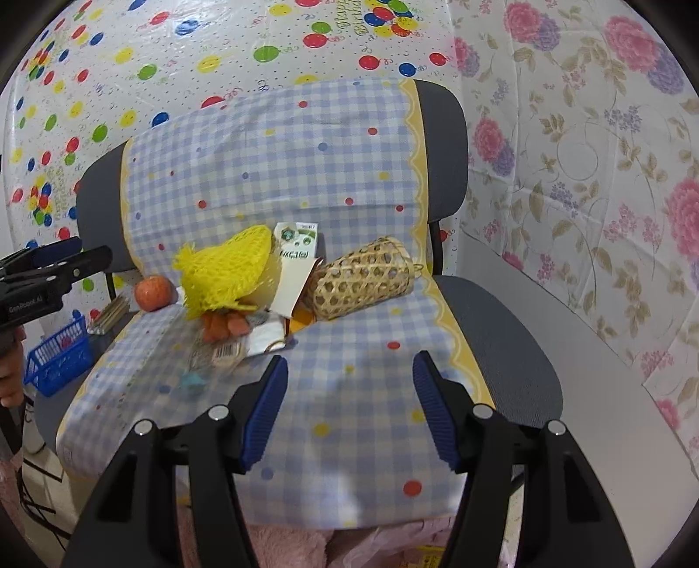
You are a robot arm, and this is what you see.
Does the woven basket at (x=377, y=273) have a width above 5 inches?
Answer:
No
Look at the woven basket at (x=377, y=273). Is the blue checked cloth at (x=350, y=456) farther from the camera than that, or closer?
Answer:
Closer
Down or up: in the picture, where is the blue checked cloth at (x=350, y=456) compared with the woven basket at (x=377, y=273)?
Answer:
Down
